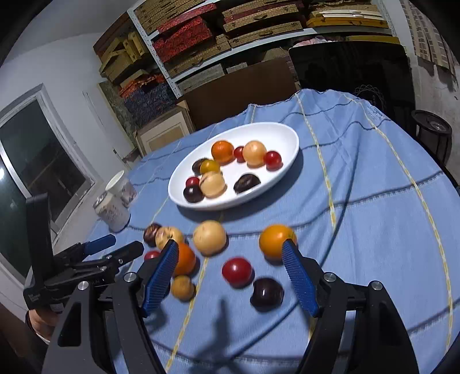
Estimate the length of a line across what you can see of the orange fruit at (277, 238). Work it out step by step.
True size: about 3.5 cm
Endpoints: (263, 252), (290, 227)
Apparent size = sqrt((290 - 263)^2 + (252 - 227)^2) = 37 px
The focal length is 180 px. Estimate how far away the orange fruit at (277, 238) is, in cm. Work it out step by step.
Distance from the camera = focal length * true size / apparent size = 180 * 3.5 / 37 = 17.0 cm
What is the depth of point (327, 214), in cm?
16.8
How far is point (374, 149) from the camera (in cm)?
20.7
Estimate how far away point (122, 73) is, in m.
1.128
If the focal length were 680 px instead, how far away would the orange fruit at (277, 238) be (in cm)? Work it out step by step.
Distance from the camera = focal length * true size / apparent size = 680 * 3.5 / 37 = 64.3 cm
